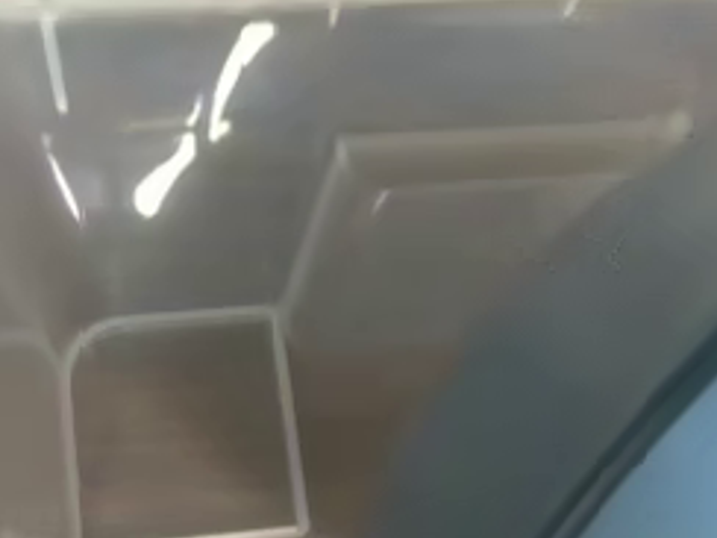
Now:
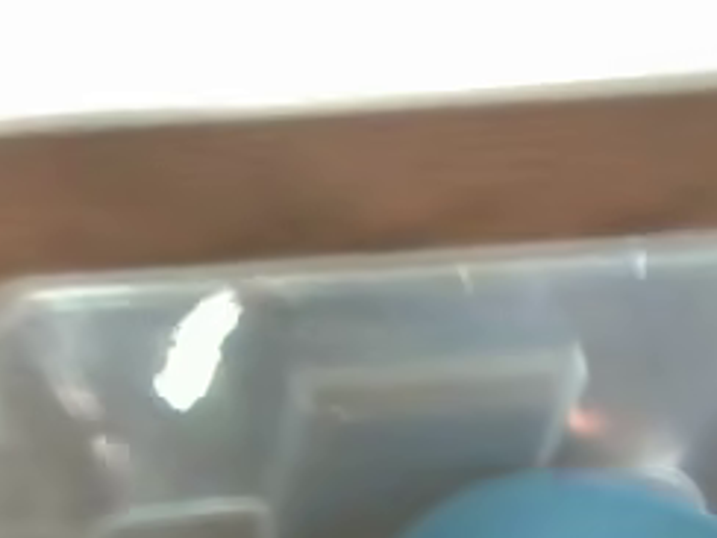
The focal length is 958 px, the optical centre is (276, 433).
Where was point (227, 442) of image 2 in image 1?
[239, 225]
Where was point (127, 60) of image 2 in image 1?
out of view
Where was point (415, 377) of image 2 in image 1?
[482, 144]
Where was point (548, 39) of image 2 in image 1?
out of view
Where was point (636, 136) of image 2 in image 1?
out of view
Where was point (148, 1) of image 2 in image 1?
out of view
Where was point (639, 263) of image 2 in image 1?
out of view
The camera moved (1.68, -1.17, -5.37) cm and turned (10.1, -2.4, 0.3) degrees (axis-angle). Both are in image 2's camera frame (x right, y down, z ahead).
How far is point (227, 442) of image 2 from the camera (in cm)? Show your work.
Match in image 1: (239, 225)
Lens distortion: small
Corrected for the turn = (239, 225) rotated by (-10.1, 2.4, -0.3) degrees = (279, 397)
Shift in x = 279 - 227 = 52 px
Pixels from centre = 279 - 276 = 3 px
Depth = (focal length · move right - pixels from centre · move ahead) / shift = (958 · 1.68 - 3 · (-5.37)) / 52 = (1609.44 - (-16.11)) / 52 = 1625.55 / 52 = 31.3 cm
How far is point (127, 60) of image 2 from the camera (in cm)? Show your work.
Match in image 1: out of view, so can't triangulate
Depth by eye ≈ 41.9 cm
